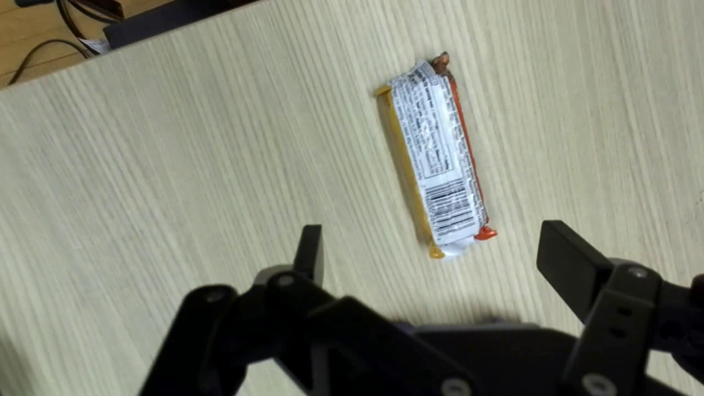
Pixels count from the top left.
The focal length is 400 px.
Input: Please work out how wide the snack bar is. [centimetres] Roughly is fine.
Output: Around 4 cm across.
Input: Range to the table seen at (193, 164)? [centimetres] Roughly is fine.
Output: I'd estimate 25 cm.
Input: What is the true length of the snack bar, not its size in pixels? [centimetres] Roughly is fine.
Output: Somewhere around 12 cm.
